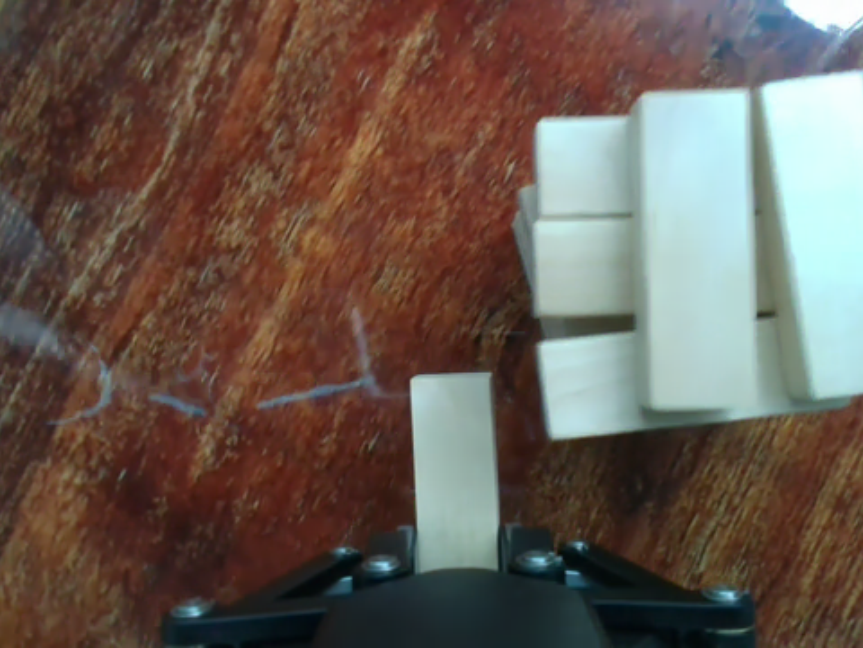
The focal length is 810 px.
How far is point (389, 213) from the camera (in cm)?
29.4
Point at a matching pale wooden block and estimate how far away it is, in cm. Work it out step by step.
Pixel: (820, 179)
Endpoints: (803, 80), (855, 392)
Size in pixels = √((855 − 803)² + (392 − 80)²) = 316 px
Physical size ≈ 7.4 cm
Depth = focal length × physical size ÷ size in pixels = 810 × 7.4 ÷ 316 = 19.0 cm
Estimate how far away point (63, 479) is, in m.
0.289
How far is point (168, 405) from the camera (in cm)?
28.9
